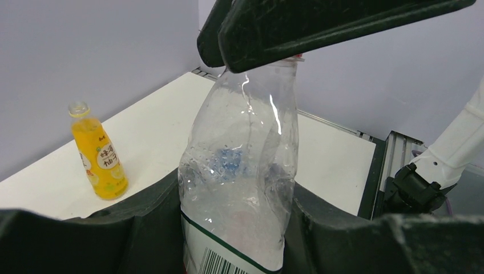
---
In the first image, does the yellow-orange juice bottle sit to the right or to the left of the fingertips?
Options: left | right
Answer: left
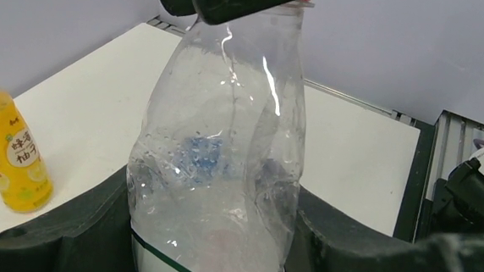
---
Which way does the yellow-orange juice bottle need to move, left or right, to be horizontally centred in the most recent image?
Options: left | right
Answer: right
